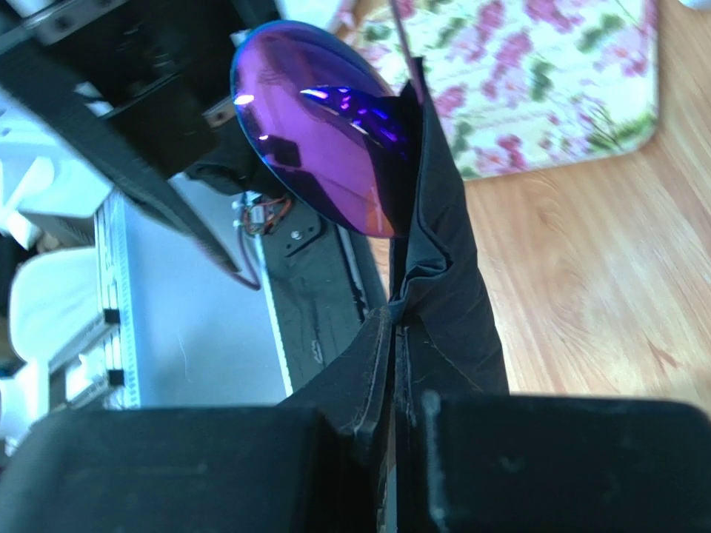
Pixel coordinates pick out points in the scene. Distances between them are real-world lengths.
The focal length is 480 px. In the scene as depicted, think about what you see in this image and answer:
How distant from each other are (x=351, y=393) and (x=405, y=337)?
0.113ft

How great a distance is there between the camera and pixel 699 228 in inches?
12.01

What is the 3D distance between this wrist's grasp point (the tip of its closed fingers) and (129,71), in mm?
177

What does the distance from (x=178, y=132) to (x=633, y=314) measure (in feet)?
1.040

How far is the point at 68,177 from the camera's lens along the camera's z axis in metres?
0.874

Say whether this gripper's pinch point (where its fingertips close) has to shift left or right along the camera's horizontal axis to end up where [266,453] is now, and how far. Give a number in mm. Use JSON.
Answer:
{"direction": "left", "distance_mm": 17}

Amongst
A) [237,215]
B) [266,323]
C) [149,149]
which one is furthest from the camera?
[237,215]

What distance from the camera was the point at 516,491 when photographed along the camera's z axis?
0.029 m

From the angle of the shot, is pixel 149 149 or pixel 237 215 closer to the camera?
pixel 149 149

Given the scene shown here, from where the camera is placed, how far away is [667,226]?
0.318 meters

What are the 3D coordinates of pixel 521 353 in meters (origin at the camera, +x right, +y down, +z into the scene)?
(0.134, 0.071, 0.378)

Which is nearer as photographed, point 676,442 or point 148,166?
point 676,442

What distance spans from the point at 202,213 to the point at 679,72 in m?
0.621

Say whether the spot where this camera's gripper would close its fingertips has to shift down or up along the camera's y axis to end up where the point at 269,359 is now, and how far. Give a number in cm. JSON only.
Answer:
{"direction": "down", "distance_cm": 9.4}

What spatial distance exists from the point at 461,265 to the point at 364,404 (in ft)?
0.230

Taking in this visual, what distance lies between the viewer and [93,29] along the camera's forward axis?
210 millimetres

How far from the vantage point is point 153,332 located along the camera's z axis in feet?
2.568

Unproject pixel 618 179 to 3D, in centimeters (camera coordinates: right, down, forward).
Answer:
(19.9, -6.6, 34.5)

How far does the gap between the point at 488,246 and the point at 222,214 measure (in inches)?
16.67

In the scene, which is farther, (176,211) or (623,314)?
(623,314)

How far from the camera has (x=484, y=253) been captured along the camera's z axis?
0.412m

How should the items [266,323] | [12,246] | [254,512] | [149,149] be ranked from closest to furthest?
1. [254,512]
2. [149,149]
3. [266,323]
4. [12,246]

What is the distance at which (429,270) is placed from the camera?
13.3cm

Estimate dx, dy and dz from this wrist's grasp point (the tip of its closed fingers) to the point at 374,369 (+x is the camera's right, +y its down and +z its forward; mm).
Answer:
(-7, 4, -54)

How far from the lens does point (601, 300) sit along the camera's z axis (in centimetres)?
34.2

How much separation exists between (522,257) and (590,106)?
0.430 feet

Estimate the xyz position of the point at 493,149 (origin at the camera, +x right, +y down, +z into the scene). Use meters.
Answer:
(0.124, -0.104, 0.417)
